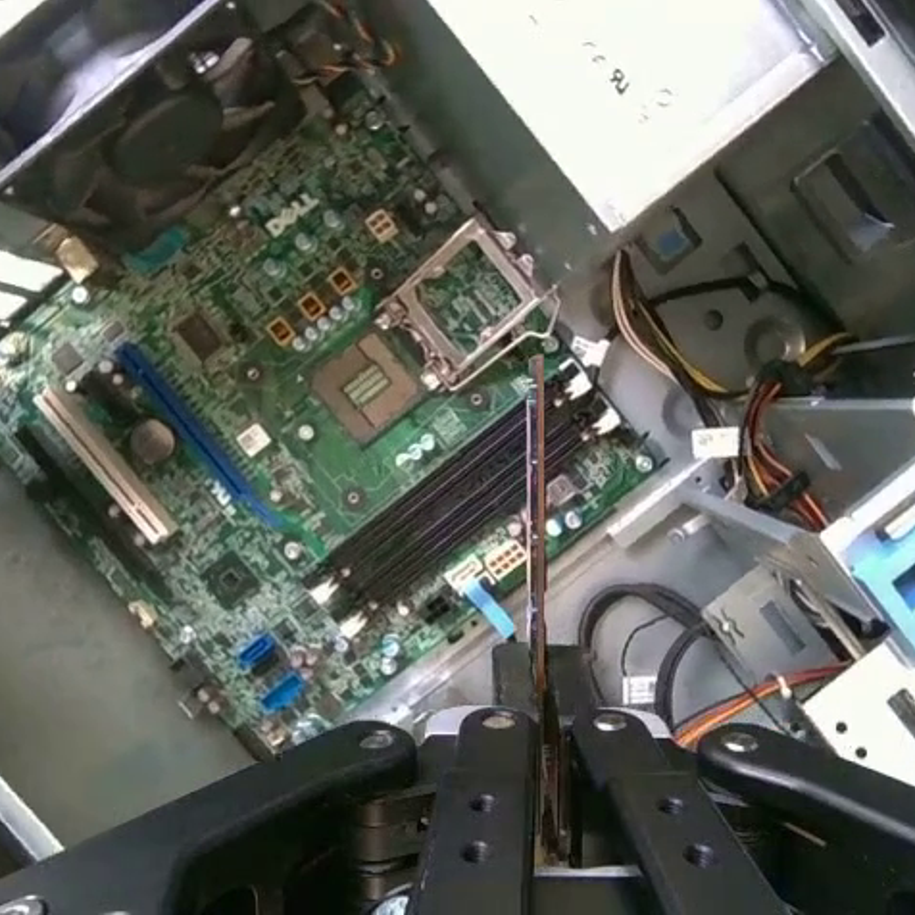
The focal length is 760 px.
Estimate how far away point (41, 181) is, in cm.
22.6
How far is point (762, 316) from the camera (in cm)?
36.9
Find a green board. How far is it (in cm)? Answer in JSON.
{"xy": [248, 308], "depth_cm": 35.6}
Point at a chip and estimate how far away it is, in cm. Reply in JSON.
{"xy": [364, 385], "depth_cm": 35.8}
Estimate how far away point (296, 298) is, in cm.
35.5
